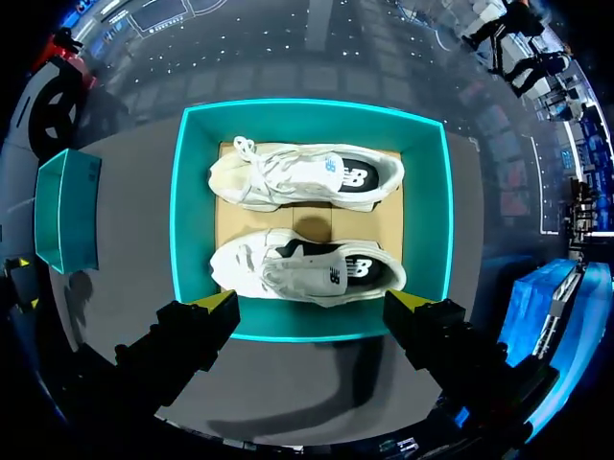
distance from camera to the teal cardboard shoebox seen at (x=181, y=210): 22 centimetres
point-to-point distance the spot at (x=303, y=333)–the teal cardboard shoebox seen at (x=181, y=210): 22 centimetres
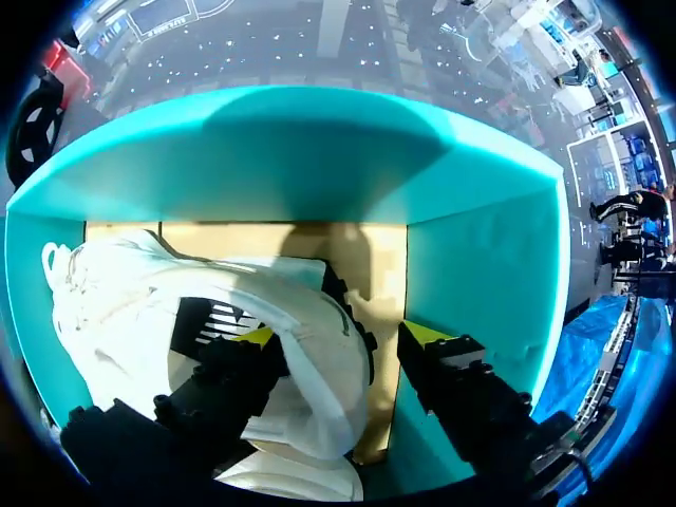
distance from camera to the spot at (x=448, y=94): 21 centimetres
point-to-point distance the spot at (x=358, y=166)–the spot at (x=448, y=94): 25 centimetres
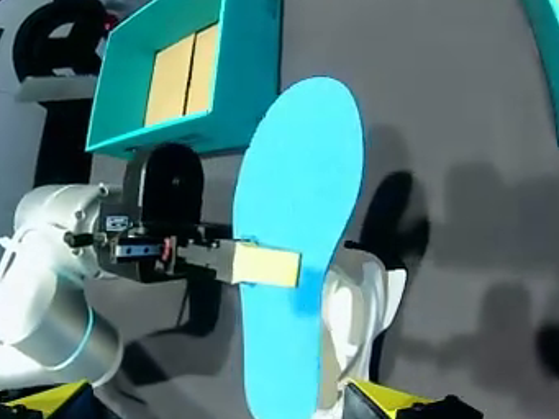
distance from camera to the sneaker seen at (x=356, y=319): 35 centimetres
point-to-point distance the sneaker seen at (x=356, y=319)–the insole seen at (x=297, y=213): 18 centimetres
